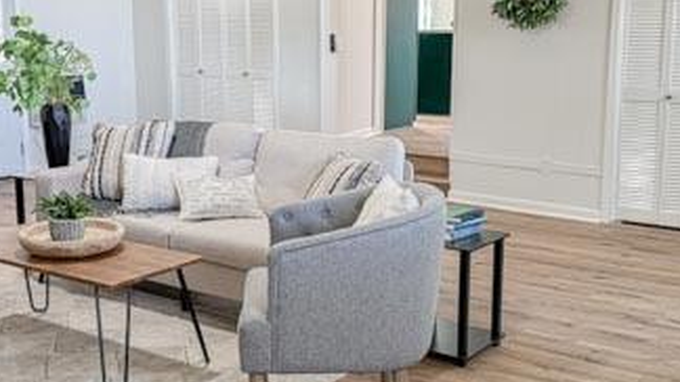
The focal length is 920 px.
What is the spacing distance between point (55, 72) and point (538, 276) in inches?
116

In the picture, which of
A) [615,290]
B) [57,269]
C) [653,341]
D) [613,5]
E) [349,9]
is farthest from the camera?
[349,9]

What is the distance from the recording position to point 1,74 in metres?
5.05

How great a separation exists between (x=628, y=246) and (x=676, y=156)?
2.47ft

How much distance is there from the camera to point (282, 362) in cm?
282

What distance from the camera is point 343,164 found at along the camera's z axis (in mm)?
4203

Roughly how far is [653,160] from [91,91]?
4916 mm

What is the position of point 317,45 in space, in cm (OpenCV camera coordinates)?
(-18, -121, 758)

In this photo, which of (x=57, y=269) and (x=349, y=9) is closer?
(x=57, y=269)

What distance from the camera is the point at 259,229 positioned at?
4142mm

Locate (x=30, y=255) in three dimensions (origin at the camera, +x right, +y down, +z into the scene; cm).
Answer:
(-123, 25, 362)

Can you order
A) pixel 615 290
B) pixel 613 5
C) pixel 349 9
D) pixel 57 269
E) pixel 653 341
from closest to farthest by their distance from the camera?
pixel 57 269, pixel 653 341, pixel 615 290, pixel 613 5, pixel 349 9

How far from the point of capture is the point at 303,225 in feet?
10.8

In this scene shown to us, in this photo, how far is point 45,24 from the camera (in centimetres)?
788

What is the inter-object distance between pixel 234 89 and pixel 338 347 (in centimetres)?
551

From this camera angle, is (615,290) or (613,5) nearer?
(615,290)

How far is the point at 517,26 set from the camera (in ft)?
21.0

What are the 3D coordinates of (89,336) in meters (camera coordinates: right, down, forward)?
(-1.11, 0.64, 4.06)

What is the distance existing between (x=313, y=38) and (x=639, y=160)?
2.83 meters

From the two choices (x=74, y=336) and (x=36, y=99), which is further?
(x=36, y=99)

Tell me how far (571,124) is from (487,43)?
84 cm

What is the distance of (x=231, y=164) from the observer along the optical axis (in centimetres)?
469

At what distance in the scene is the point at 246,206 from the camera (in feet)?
14.4
